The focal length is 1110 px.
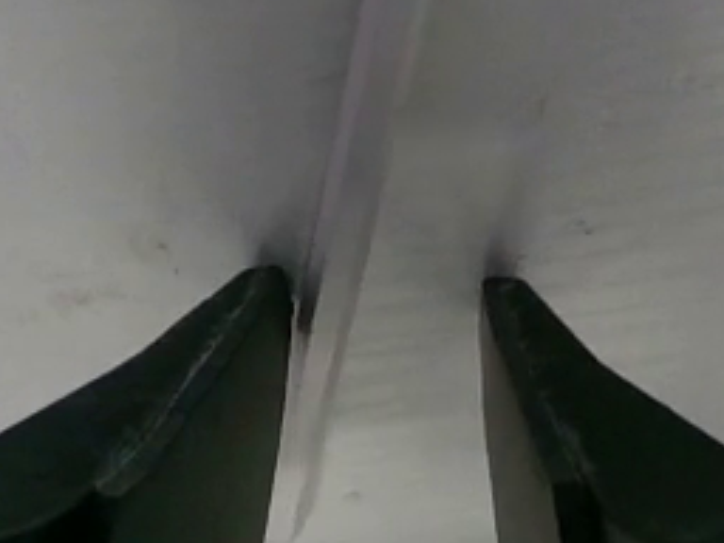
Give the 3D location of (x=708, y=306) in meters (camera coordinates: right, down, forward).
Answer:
(0.047, 0.005, 0.148)

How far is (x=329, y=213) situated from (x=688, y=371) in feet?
0.193

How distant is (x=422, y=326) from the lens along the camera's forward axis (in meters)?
0.155

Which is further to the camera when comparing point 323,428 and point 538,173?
point 323,428

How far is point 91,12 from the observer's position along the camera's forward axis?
120mm

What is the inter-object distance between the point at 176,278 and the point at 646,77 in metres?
0.067

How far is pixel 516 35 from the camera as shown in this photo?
118mm

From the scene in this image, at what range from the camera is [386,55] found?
121 millimetres

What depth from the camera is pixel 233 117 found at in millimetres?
129

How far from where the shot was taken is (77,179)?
5.45 inches

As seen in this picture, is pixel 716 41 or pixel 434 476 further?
pixel 434 476

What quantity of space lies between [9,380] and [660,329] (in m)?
0.095

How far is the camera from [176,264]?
0.148m

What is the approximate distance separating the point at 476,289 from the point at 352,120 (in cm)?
3.3

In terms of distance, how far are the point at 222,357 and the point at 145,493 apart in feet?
0.110

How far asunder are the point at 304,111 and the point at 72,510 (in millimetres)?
68

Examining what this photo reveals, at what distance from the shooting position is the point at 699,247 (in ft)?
0.460

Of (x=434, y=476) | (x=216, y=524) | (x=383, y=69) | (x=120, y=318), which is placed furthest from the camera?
(x=434, y=476)

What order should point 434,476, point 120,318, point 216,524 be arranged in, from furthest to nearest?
point 434,476, point 120,318, point 216,524

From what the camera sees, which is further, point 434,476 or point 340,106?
point 434,476

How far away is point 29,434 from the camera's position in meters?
0.092

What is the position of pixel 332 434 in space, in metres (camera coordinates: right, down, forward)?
(-0.004, 0.025, 0.174)

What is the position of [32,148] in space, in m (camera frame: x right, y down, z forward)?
(-0.040, -0.015, 0.135)
